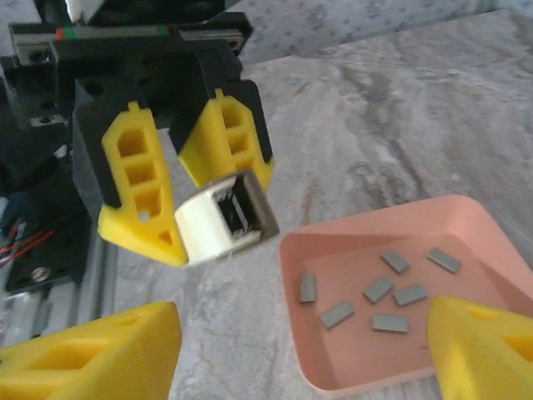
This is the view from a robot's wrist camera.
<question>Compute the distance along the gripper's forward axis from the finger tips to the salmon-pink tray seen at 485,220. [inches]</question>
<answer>Approx. 7.6 inches</answer>
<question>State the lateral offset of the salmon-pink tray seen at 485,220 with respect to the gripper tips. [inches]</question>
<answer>6.2 inches right</answer>
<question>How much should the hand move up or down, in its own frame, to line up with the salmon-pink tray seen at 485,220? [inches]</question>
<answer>3.6 inches down</answer>
